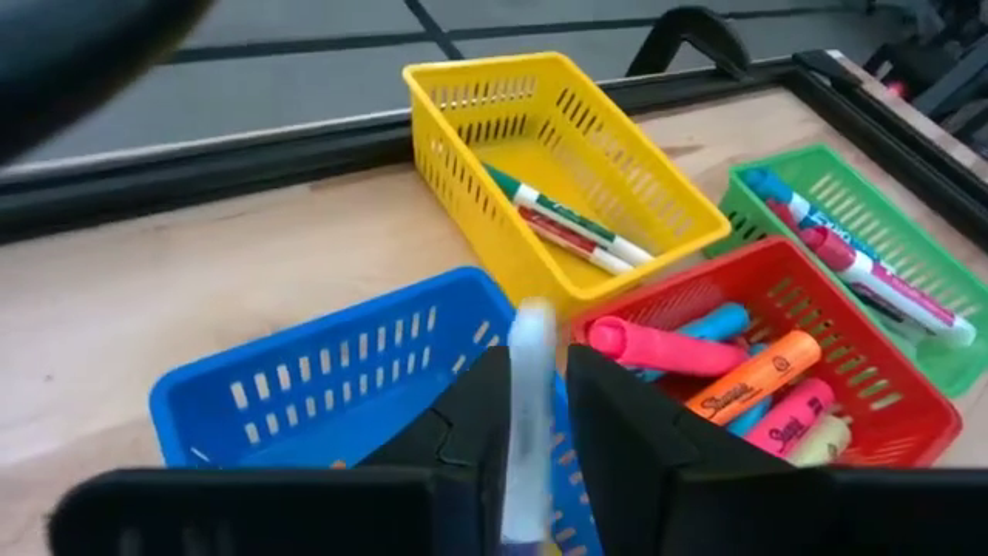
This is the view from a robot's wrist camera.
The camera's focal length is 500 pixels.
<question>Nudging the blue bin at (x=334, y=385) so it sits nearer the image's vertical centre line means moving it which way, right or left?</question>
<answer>Right.</answer>
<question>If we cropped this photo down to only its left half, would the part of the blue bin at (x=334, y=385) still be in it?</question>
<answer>Yes.</answer>
